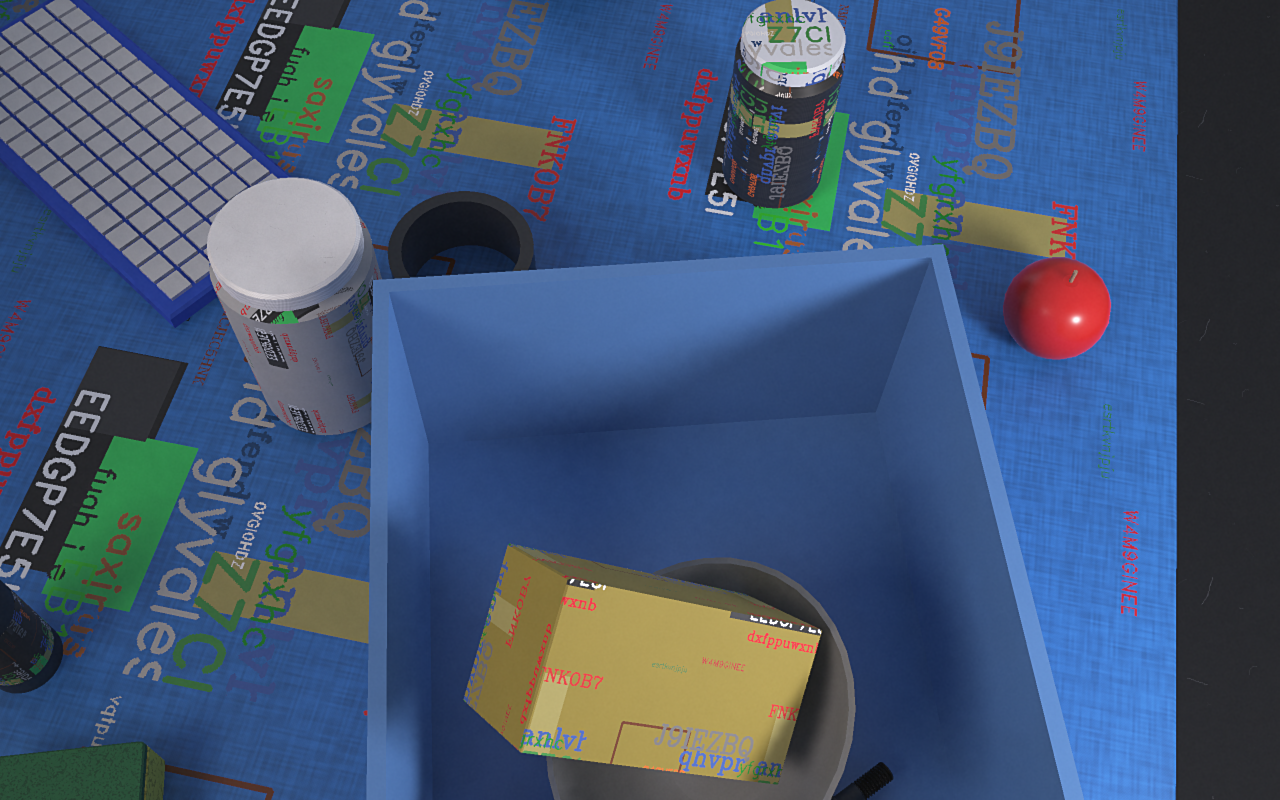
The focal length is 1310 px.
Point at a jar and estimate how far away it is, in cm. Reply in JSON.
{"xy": [783, 102], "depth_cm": 81.8}
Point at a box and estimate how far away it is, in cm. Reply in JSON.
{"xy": [639, 669], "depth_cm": 54.2}
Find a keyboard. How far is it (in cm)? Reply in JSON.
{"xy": [120, 150], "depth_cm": 91.0}
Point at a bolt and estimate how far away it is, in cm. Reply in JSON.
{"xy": [866, 784], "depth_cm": 70.2}
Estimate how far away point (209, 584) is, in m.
0.77
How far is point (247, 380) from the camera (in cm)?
84.0
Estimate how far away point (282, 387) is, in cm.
76.8
